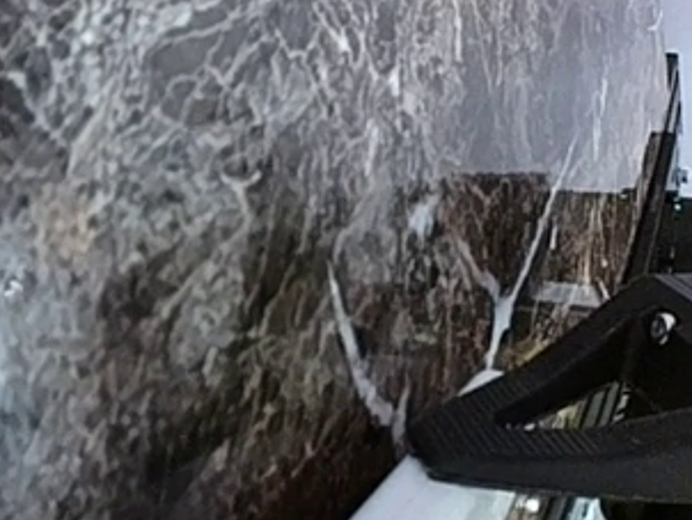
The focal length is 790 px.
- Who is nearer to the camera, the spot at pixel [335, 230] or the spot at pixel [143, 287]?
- The spot at pixel [143, 287].
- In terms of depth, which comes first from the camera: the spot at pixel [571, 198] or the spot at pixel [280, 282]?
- The spot at pixel [280, 282].
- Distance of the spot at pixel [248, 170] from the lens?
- 11.3 centimetres.
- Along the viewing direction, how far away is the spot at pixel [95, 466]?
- 9.0 centimetres.
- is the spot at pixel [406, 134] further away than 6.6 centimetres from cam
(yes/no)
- Yes.
